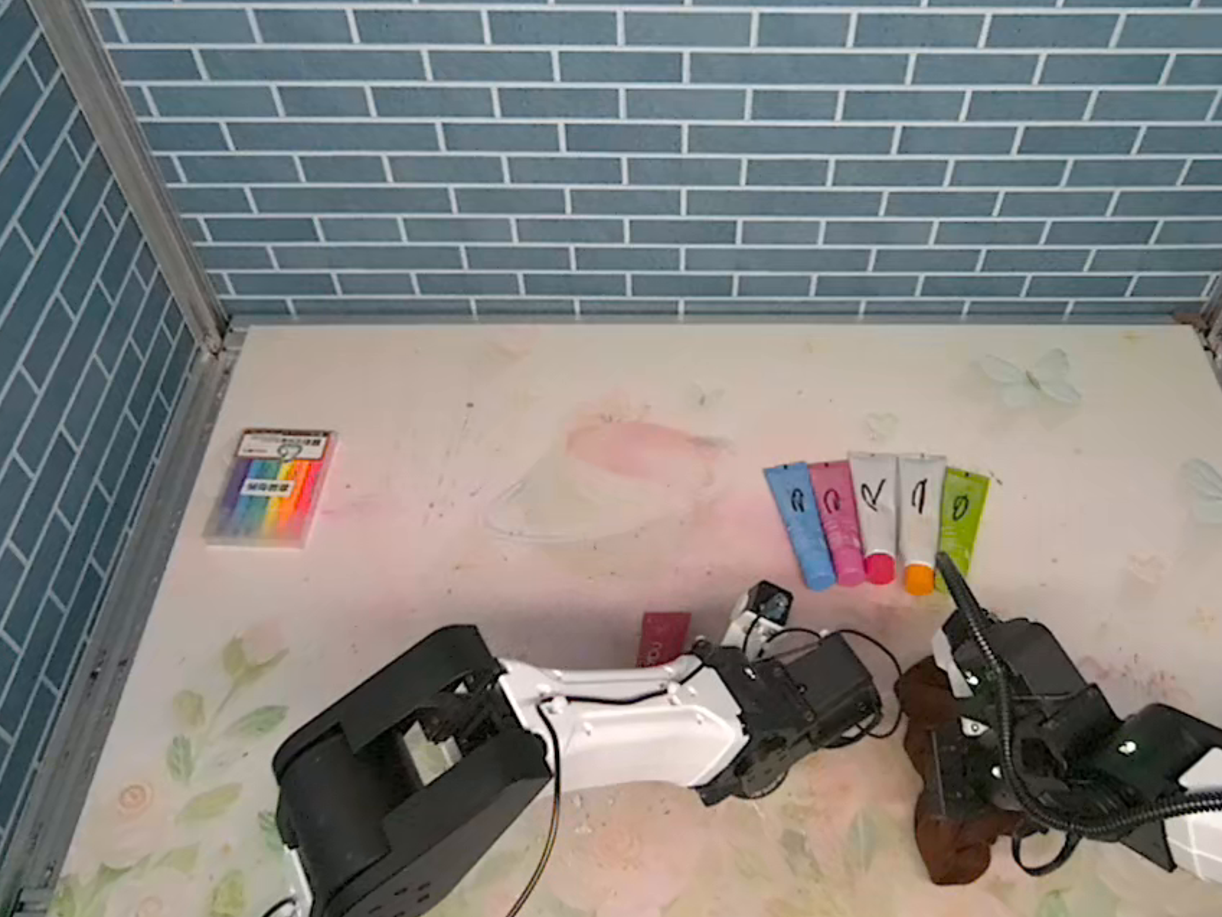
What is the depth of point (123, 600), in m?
1.051
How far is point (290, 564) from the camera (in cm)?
102.9
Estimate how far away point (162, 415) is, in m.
1.184
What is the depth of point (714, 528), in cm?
105.5
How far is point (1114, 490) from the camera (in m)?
1.090
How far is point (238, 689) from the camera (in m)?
0.947
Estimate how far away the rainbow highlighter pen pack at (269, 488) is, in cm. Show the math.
Opposite edges: (254, 547), (284, 428)
Actual span: about 12.5 cm
Span in the image = sqrt((284 - 254)^2 + (547 - 428)^2) = 123 px
Focal length: about 1060 px
Distance from the camera = focal length * actual span / span in the image = 1060 * 12.5 / 123 = 107.7 cm
